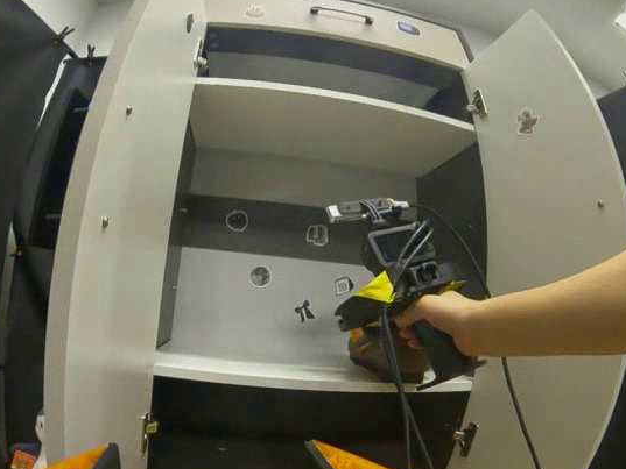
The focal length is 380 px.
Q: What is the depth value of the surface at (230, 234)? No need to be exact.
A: About 29 in
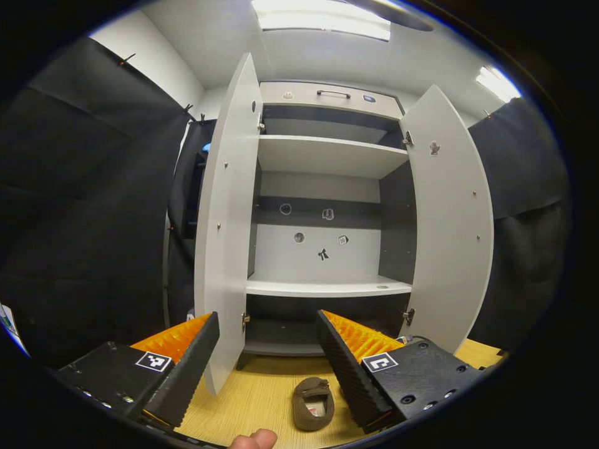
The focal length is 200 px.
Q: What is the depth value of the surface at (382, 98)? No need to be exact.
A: About 22 in
